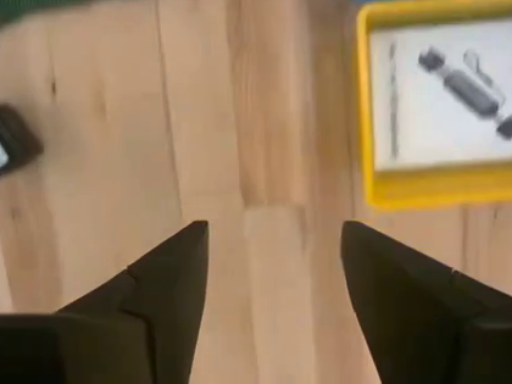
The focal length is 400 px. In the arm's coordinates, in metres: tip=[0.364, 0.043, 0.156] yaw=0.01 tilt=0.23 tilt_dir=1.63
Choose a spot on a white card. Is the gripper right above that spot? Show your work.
White card: at (473, 89)
Spot straight below the gripper: (257, 161)
Error right in the image ≈ 0.127 m
Error up in the image ≈ 0.048 m
Image right, in the arm's axes = (cos(yaw), sin(yaw)) = (cos(0.01), sin(0.01)) = (1.000, 0.010)
Image up, in the arm's axes = (-sin(yaw), cos(yaw)) = (-0.010, 1.000)
Move = error right · image right + error up · image up = 0.127 · (1.000, 0.010) + 0.048 · (-0.010, 1.000) = (0.127, 0.049) m
Goal = tip + move = (0.364, 0.043) + (0.127, 0.049) = (0.491, 0.092) m
Distance to move = √(0.127² + 0.049²) = 0.136 m
Lined up (within 0.02 m)? 0.136 ≥ 0.02, so no
